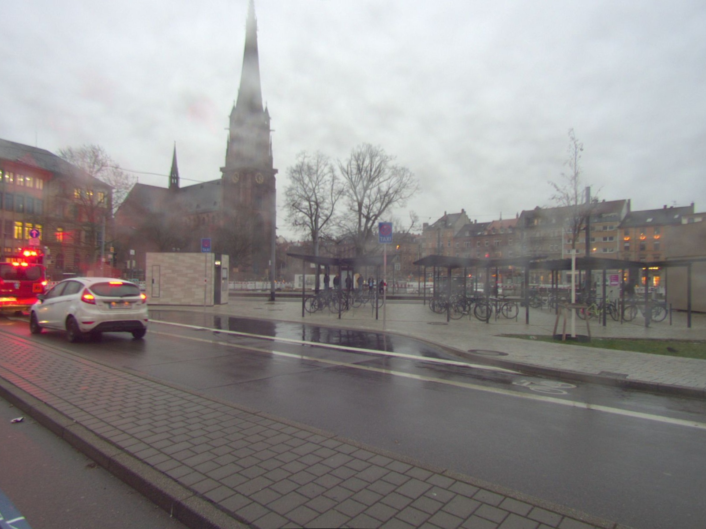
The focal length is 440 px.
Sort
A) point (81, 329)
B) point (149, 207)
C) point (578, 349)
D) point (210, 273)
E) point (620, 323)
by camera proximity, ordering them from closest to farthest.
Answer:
point (81, 329), point (578, 349), point (620, 323), point (210, 273), point (149, 207)

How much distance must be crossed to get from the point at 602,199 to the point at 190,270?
18734 mm

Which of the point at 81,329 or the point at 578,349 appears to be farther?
the point at 578,349

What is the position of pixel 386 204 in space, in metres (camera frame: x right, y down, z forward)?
(4.67, -8.27, 63.13)

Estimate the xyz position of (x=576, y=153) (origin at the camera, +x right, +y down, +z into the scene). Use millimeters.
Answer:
(6343, -3088, 12936)

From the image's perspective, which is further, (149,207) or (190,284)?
(149,207)

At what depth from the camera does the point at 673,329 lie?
16238 mm

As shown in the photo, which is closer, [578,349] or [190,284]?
[578,349]

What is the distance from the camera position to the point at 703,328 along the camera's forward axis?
659 inches

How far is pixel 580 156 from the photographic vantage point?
12989 mm

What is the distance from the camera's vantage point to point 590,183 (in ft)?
40.8

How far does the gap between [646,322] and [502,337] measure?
9254 millimetres

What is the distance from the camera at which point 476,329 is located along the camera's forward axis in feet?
51.0

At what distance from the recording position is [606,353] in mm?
9841

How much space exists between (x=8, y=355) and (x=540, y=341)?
12.0 meters

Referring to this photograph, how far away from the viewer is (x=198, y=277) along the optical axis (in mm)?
22845

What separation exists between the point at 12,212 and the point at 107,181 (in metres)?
22.0

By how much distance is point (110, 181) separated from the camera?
62204 millimetres

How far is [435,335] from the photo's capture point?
1224cm

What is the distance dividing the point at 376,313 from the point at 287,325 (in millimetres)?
7168

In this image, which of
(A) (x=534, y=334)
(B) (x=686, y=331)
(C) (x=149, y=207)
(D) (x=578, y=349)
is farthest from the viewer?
(C) (x=149, y=207)

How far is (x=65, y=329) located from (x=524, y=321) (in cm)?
1624

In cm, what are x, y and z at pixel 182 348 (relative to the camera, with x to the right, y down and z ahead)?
(-898, 428, 2264)
